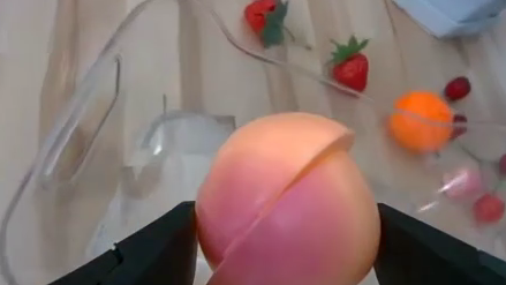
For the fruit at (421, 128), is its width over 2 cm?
yes
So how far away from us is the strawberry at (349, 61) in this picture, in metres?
approximately 0.326 m
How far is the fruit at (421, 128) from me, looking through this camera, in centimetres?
approximately 30.9 cm
